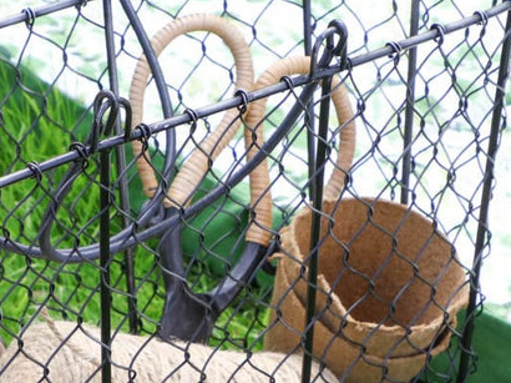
Operator: Can you tell how far the leather loop on handle at (217, 134) is from the camera? Measure in centimetres.
Robot: 77.4 cm
Operator: Say whether the fiber plant pot at (369, 297) is located less than 100 cm from the camera that shot this. (Y/N)
Robot: Y
Operator: ok so the spot at pixel (492, 323) and the spot at pixel (1, 51), which one is further away from the camera in this shot
Robot: the spot at pixel (1, 51)
Operator: What's the camera depth reading for the spot at pixel (363, 361)? Measure in centimetres.
Robot: 77.5 cm
Operator: What's the camera depth reading for the spot at pixel (150, 372)? Measure in centimetres.
Robot: 74.7 cm
